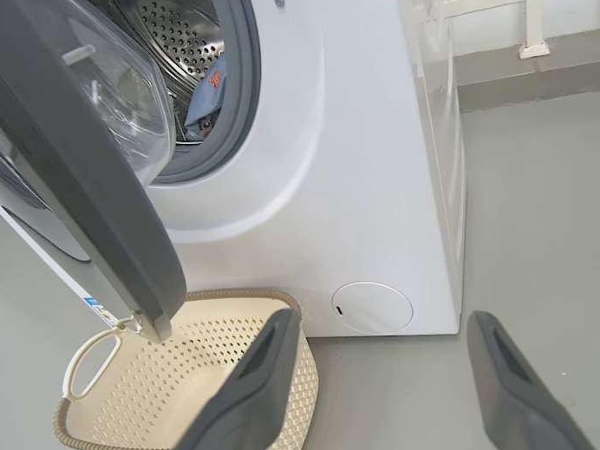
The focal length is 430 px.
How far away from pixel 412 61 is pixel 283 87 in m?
0.118

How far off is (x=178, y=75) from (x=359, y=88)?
18.85 inches

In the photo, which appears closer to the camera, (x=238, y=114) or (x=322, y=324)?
(x=238, y=114)

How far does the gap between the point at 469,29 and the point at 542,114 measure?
24.8cm

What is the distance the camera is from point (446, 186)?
434mm

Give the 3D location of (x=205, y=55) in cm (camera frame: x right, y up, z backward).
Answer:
(-14.4, 26.5, -71.0)

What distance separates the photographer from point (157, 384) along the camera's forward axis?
605mm

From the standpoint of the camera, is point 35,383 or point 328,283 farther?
point 35,383

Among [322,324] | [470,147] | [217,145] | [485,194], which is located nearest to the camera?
[217,145]

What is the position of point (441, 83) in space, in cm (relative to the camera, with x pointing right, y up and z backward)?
(15.7, 15.8, -46.5)

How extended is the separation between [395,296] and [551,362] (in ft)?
0.633

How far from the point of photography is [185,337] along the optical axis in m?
0.615

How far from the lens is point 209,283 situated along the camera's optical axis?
0.572m

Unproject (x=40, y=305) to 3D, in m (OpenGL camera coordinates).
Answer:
(-0.535, -0.169, -0.958)

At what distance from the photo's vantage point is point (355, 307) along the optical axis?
51.4 centimetres

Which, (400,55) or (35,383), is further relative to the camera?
(35,383)

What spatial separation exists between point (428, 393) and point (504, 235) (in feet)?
0.978

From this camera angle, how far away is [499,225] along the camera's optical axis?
650 millimetres

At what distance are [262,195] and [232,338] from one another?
0.232 meters

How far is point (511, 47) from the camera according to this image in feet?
3.012

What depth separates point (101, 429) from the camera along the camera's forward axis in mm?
527

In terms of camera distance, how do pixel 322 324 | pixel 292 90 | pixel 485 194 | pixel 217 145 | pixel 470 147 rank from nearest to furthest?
1. pixel 292 90
2. pixel 217 145
3. pixel 322 324
4. pixel 485 194
5. pixel 470 147

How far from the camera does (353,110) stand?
0.360 meters
